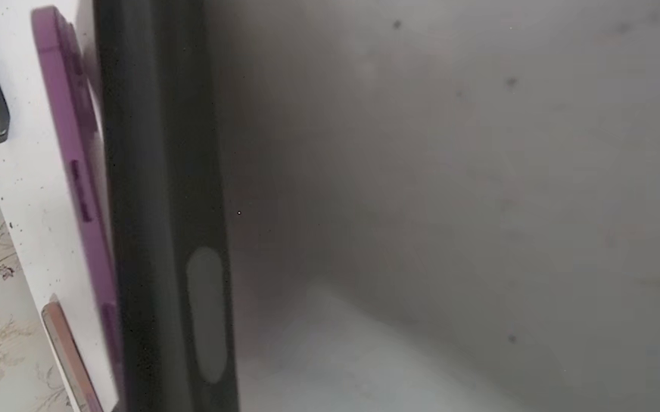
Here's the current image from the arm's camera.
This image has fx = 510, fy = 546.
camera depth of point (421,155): 9.3 centimetres.
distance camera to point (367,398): 13.3 centimetres.
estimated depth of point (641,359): 8.2 centimetres.
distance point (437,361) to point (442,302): 1.4 centimetres.
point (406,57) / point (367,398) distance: 8.1 centimetres.
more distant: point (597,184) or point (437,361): Point (437,361).
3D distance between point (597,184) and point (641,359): 2.4 centimetres.
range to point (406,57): 8.6 centimetres.
